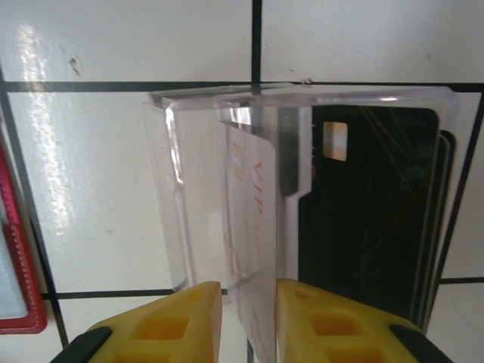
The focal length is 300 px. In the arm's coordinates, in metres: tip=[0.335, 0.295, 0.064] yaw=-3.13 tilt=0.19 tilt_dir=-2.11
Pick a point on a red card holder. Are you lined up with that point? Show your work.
Red card holder: at (32, 323)
Going straight down, the gripper lands at: (236, 229)
Error right in the image ≈ -0.101 m
Error up in the image ≈ -0.045 m
Image right, in the arm's axes = (cos(yaw), sin(yaw)) = (cos(-3.13), sin(-3.13)) = (-1.000, -0.012)
Image up, in the arm's axes = (-sin(yaw), cos(yaw)) = (0.012, -1.000)
Move = error right · image right + error up · image up = -0.101 · (-1.000, -0.012) + (-0.045) · (0.012, -1.000) = (0.100, 0.046) m
New position = tip + move = (0.335, 0.295) + (0.100, 0.046) = (0.435, 0.341) m
Length of the move = √(0.100² + 0.046²) = 0.110 m
Lined up (within 0.02 m)? 0.110 ≥ 0.02, so no
